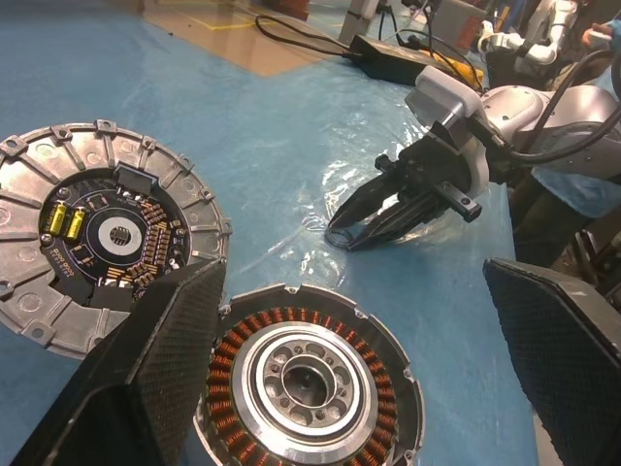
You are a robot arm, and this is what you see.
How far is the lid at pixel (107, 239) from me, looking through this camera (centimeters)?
15
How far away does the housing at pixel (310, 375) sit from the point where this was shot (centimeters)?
16
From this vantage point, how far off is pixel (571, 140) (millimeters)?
275
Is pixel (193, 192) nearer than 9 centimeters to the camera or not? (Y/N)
N
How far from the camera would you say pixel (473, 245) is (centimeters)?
35
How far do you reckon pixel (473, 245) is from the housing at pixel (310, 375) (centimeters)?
25
